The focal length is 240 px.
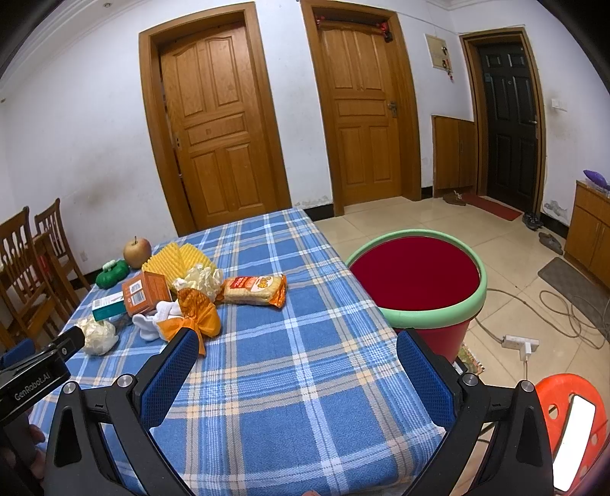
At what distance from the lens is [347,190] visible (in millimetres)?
2165

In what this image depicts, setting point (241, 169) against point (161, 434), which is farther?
point (241, 169)

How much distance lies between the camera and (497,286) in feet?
2.982

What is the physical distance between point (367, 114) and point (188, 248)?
2.180 m

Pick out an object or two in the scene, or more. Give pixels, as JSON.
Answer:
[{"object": "orange stool", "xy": [565, 390]}]

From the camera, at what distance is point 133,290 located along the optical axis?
0.229 metres

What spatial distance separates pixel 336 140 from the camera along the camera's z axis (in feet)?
5.713

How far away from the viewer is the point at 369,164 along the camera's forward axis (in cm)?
209.0

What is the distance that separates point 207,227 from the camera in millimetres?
2086

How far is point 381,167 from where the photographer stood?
2131 millimetres

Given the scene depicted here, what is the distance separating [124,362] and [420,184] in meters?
2.517

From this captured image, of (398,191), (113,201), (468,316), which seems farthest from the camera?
(398,191)

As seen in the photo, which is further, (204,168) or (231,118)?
(204,168)

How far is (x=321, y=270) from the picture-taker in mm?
324

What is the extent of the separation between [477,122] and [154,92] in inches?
125.70

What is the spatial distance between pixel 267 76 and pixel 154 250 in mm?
1590

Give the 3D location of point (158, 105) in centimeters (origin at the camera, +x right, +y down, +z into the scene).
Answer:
(-112.0, -123.0, 131.2)

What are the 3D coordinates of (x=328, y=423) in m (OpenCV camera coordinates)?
(0.021, 0.119, 0.142)
